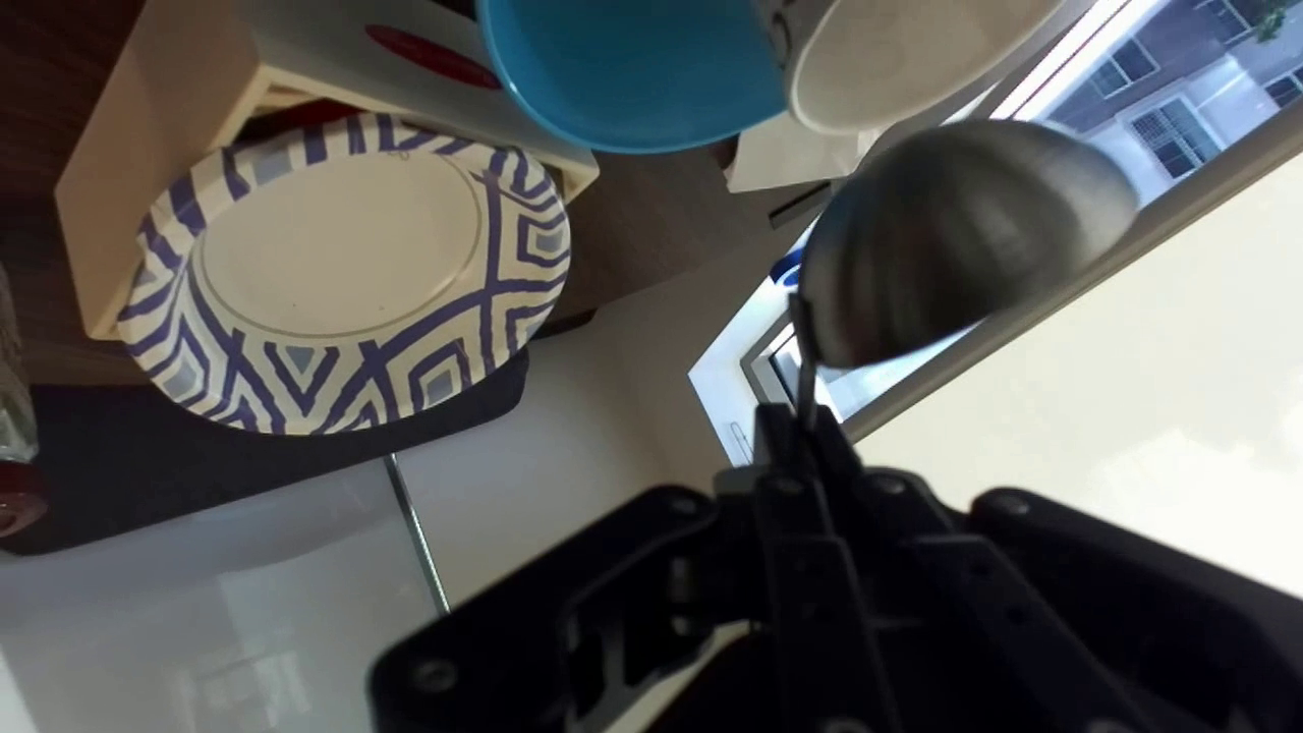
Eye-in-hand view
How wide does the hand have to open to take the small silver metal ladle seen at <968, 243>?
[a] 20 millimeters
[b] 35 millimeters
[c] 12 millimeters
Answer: b
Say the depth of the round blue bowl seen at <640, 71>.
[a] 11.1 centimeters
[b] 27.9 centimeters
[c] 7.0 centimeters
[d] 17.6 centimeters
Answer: b
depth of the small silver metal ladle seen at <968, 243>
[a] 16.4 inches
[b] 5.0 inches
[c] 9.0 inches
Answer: b
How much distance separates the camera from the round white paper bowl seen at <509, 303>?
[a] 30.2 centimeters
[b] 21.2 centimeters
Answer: a
